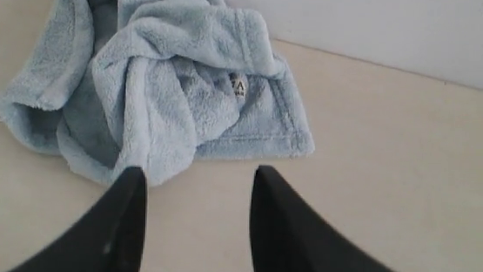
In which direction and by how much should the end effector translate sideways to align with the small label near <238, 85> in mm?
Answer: right 37 millimetres
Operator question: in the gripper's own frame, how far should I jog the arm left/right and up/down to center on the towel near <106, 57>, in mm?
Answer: left 75 millimetres / down 31 millimetres
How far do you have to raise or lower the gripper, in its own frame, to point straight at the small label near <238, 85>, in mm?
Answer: down 75 millimetres
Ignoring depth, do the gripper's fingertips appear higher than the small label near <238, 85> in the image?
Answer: no
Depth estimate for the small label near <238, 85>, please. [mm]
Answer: 414 millimetres
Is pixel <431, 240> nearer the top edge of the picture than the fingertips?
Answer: no
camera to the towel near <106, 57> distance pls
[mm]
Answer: 349 millimetres
